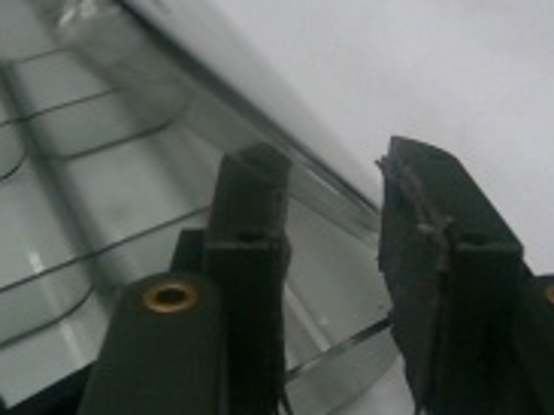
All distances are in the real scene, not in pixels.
the spot at pixel column 149, row 156–the spot at pixel column 410, row 74 distance ... 12.1 centimetres
camera range to the spot at pixel column 488, row 355 ... 8.1 centimetres
farther one between the spot at pixel column 177, row 146 and the spot at pixel column 437, row 95 ... the spot at pixel column 437, row 95
